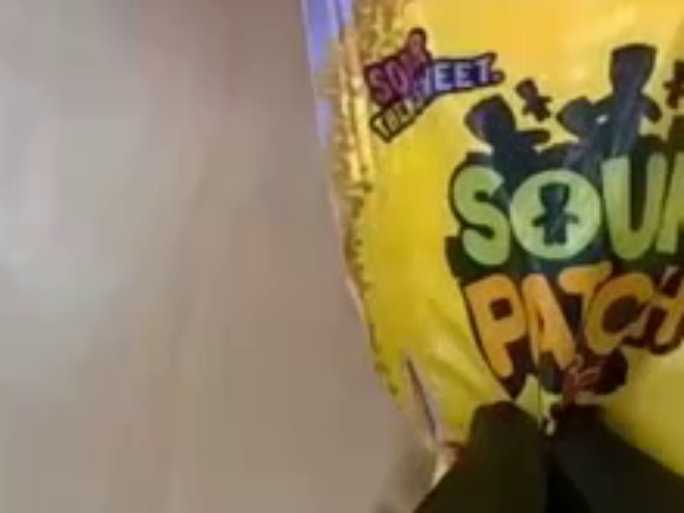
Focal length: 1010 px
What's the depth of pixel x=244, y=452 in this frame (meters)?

0.206

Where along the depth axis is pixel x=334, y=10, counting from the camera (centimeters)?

11.1

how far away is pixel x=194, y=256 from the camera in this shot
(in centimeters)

20.5

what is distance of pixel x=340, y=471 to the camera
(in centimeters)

20.9

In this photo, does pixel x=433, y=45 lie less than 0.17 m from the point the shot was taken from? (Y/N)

Y

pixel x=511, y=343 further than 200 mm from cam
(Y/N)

N

